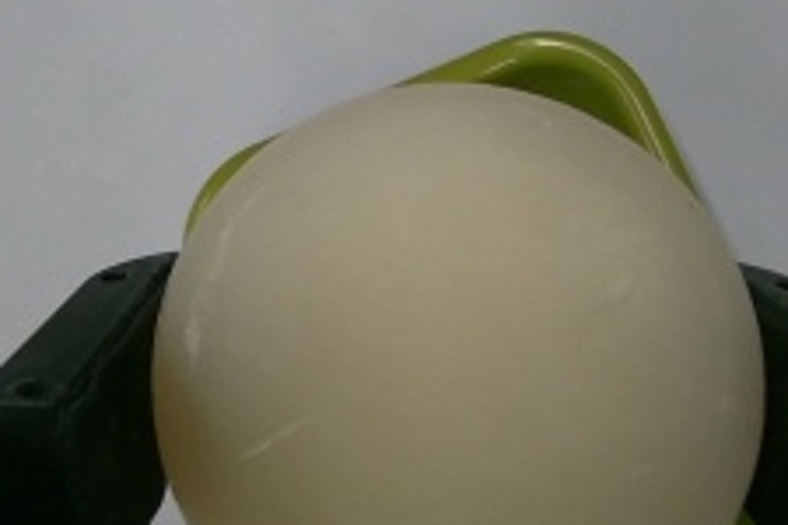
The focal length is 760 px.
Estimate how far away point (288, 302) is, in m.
0.075
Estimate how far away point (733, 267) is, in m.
0.082
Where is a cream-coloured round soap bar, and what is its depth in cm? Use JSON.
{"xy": [460, 348], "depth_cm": 7.3}
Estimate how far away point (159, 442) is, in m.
0.082
